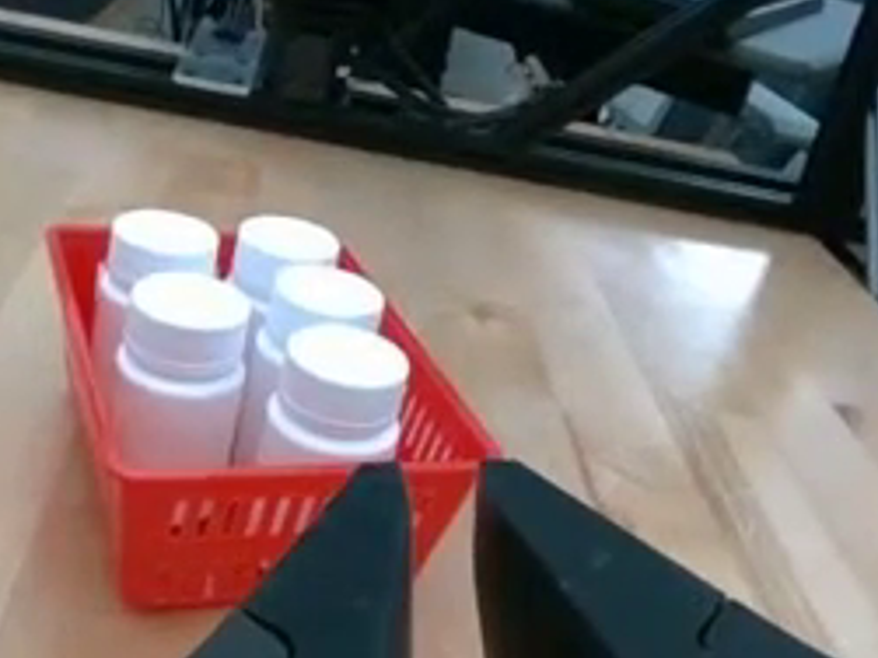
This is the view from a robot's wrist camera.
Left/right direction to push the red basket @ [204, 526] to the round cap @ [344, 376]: right.
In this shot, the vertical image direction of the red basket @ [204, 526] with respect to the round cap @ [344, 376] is down.
